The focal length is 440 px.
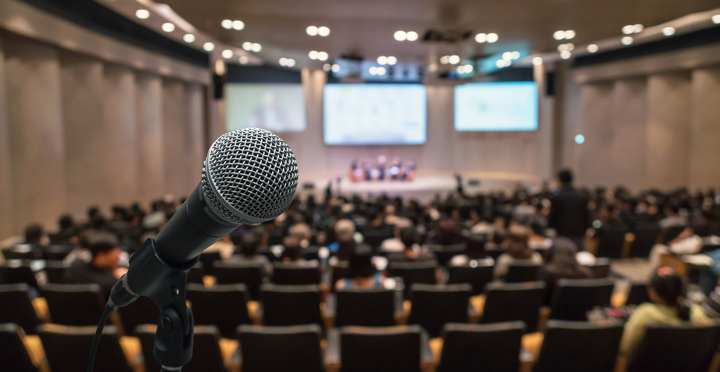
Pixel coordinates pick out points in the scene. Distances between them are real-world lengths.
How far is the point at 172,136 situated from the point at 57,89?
617cm

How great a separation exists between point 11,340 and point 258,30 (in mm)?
9300

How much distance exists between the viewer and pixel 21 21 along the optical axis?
8.03 m

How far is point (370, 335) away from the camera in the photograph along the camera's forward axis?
2619mm

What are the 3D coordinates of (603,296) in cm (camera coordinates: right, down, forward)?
(206, 94, 373)

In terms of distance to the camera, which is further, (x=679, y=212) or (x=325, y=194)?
(x=325, y=194)

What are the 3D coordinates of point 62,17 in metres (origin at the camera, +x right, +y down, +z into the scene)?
(-6.30, -3.58, 9.35)

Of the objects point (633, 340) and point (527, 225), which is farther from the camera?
point (527, 225)

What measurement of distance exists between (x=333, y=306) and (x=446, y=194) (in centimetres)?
1448

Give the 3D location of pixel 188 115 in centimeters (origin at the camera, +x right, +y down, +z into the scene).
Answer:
(-649, -267, 1673)

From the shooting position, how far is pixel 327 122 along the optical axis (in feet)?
67.5

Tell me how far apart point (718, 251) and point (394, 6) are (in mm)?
6185

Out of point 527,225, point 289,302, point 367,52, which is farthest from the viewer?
point 367,52

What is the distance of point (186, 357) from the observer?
2.72ft

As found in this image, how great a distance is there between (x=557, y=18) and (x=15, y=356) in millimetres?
10081

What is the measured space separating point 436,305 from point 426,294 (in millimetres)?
136

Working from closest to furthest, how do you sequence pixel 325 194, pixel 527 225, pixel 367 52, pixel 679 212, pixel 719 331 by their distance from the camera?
pixel 719 331 < pixel 527 225 < pixel 679 212 < pixel 367 52 < pixel 325 194

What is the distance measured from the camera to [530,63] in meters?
19.6

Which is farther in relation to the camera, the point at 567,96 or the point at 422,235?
the point at 567,96

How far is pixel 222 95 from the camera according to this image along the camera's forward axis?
653 inches

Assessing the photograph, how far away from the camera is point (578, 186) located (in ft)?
58.9

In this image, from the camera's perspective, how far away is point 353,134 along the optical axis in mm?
20703

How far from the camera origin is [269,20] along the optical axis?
941 cm
